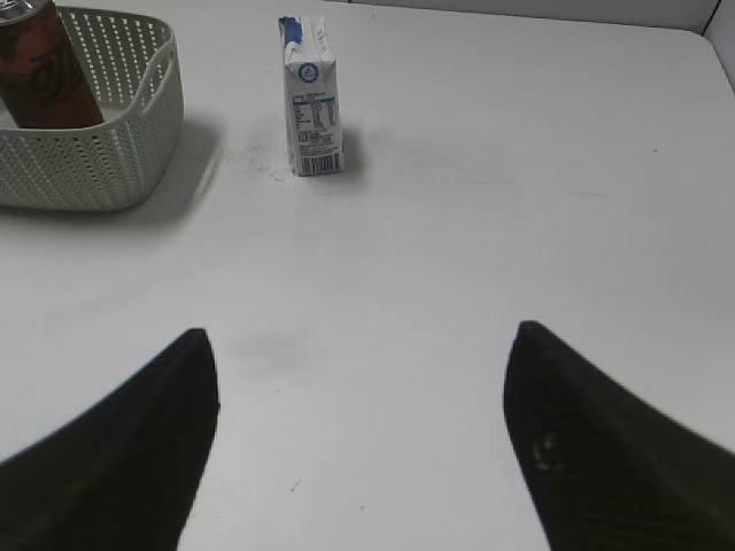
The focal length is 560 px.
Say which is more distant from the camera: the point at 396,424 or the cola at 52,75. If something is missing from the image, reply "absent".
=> cola at 52,75
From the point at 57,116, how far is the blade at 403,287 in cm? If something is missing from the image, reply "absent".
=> absent
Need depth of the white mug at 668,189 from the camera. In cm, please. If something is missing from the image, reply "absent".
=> absent
